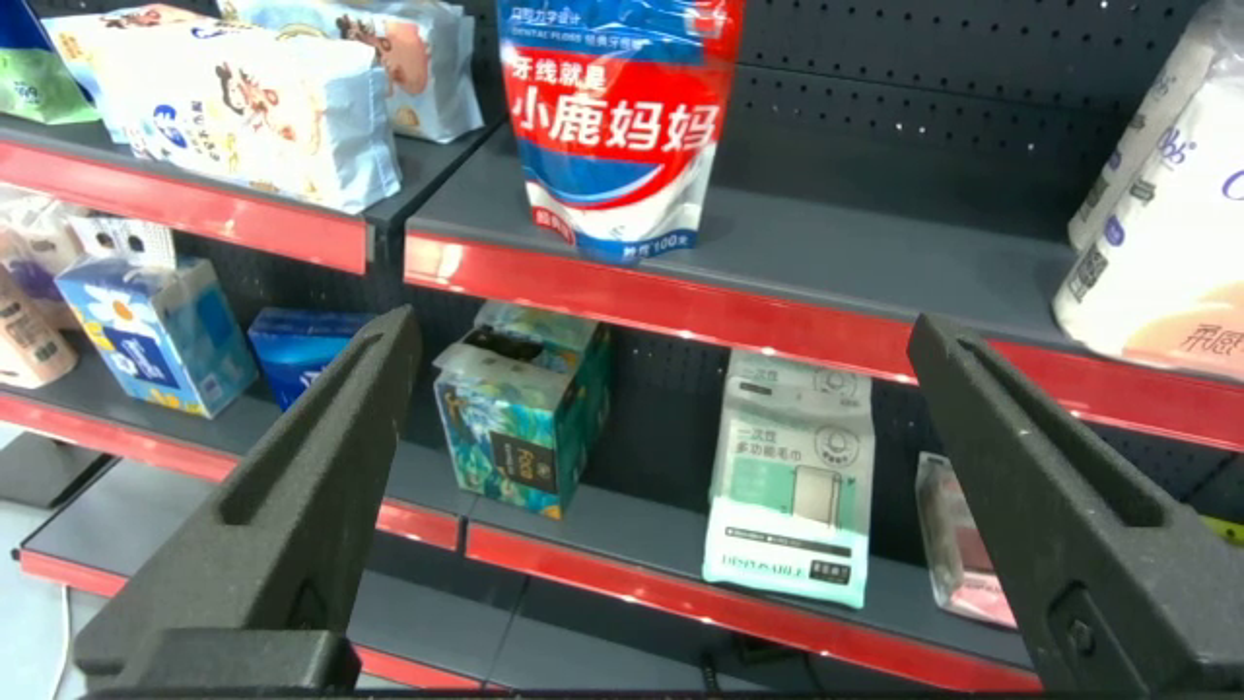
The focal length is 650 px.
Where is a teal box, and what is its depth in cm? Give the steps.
Location: (152, 314)
Edges: (128, 263), (203, 414)
Size in the image = √((203 − 128)² + (414 − 263)²) = 169 px
True size ≈ 19.2 cm
Depth = focal length × true size ÷ size in the image = 650 × 19.2 ÷ 169 = 73.8 cm
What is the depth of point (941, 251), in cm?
48.0
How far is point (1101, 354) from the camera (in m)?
0.40
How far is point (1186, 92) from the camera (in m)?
0.40
